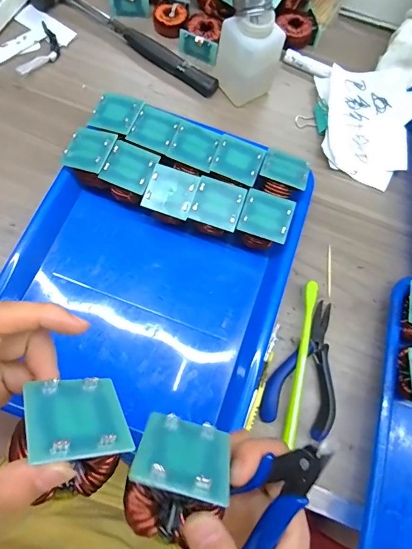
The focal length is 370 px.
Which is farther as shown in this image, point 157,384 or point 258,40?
point 258,40

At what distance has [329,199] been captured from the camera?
427mm

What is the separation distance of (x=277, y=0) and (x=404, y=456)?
527mm

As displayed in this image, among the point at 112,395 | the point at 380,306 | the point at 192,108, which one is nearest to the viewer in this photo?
the point at 112,395

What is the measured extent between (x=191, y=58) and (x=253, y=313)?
34.4 centimetres

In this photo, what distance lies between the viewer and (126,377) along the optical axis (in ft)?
1.116

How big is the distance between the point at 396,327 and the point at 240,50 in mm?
329

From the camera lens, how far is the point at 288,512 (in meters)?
0.185

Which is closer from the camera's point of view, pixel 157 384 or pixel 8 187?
pixel 157 384

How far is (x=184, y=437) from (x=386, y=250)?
0.322 m

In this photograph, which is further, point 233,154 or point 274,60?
point 274,60

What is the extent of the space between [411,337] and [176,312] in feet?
0.739

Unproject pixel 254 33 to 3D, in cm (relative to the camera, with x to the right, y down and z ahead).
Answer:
(5.0, -25.2, 38.4)

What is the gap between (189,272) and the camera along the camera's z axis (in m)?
0.380

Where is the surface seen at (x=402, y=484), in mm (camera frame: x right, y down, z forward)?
(173, 184, 337)

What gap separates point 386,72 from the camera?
1.490 feet

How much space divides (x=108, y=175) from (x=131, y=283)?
10.8 cm

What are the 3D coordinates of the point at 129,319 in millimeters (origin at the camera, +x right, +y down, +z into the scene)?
(-75, 44, 363)

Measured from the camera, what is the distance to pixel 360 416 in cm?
35.3

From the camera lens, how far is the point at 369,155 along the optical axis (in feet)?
1.449

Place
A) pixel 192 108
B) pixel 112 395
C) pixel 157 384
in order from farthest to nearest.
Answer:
1. pixel 192 108
2. pixel 157 384
3. pixel 112 395

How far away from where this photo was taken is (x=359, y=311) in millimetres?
387

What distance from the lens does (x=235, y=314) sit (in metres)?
0.372
